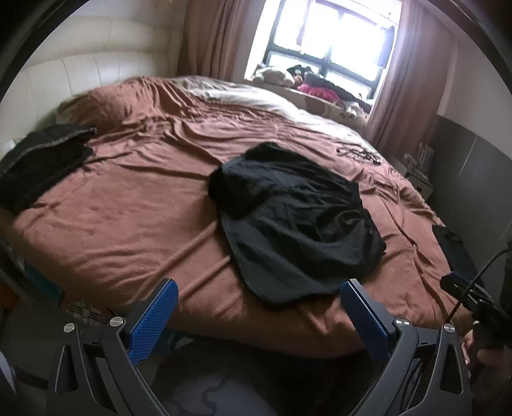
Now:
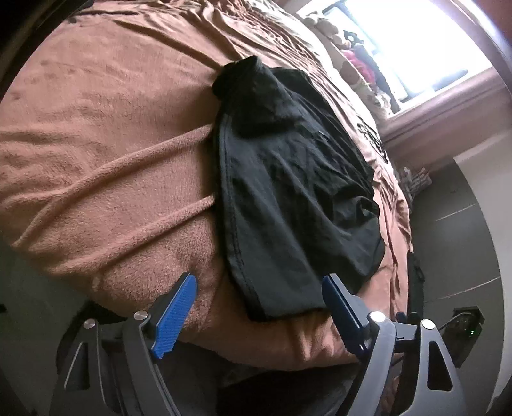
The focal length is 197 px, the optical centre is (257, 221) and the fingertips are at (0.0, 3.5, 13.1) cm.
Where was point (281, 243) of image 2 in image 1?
[278, 266]
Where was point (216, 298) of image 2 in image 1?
[245, 301]
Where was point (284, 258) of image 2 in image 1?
[281, 274]
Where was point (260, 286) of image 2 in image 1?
[267, 290]
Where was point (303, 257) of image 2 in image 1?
[297, 270]
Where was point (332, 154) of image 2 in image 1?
[306, 195]
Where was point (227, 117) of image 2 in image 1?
[222, 212]
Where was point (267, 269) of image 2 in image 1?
[271, 281]
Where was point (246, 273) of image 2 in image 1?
[257, 286]
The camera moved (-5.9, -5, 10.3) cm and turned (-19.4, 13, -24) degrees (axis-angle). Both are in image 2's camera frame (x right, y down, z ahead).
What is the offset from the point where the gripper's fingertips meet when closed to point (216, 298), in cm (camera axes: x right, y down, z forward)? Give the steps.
In image 1: (245, 301)
Lens distortion: small
Corrected for the turn = (245, 301) rotated by (19.4, -13, 24) degrees = (184, 213)
Disparity in y = 213 - 298 = -85 px
Pixels from centre = 213 - 221 = -8 px
Depth = (focal length * move down - pixels from centre * move ahead) / disparity = (197 * (-5) - (-8) * 10.3) / (-85) = (-985 - (-82.4)) / (-85) = -902.6 / (-85) = 10.6 cm
Right of the camera: about -2.4 cm
Down from the camera: about 4.4 cm
Offset = (right, down, depth) - fingertips = (-2.4, 4.4, 10.6) - (0.0, 3.5, 13.1) = (-2.4, 0.9, -2.5) cm
Between the fingers? maybe
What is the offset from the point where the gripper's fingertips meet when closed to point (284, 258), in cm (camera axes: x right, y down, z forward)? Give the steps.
In image 1: (281, 274)
Lens distortion: small
Corrected for the turn = (281, 274) rotated by (19.4, -13, 24) degrees = (228, 204)
Disparity in x = 228 - 284 = -56 px
Pixels from centre = 228 - 257 = -29 px
Depth = (focal length * move right - pixels from centre * move ahead) / disparity = (197 * (-5.9) - (-29) * 10.3) / (-56) = (-1162.3 - (-298.7)) / (-56) = -863.6 / (-56) = 15.4 cm
Right of the camera = (x - centre x) * depth / focal length = (284 - 257) * 15.4 / 197 = 2.1 cm
Down from the camera = (y - centre y) * depth / focal length = (258 - 221) * 15.4 / 197 = 2.9 cm
Offset = (right, down, depth) - fingertips = (2.1, 2.9, 15.4) - (0.0, 3.5, 13.1) = (2.1, -0.6, 2.3) cm
Between the fingers? no
